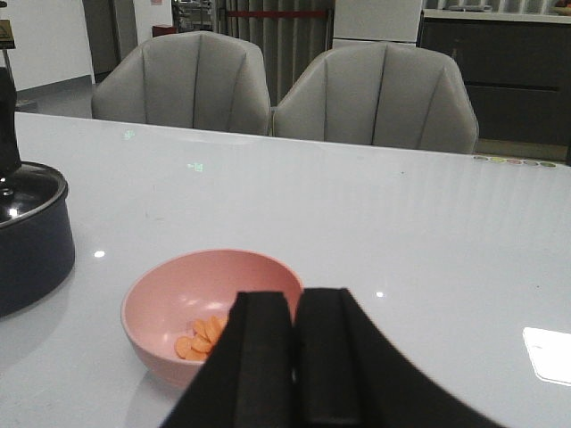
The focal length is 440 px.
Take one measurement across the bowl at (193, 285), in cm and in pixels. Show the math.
Actual size ≈ 13.2 cm
Edge pixels: (133, 350), (275, 259)
Size in pixels = √((275 − 133)² + (350 − 259)²) = 169 px
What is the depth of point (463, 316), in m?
0.409
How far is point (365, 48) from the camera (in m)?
1.140
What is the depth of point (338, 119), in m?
1.140
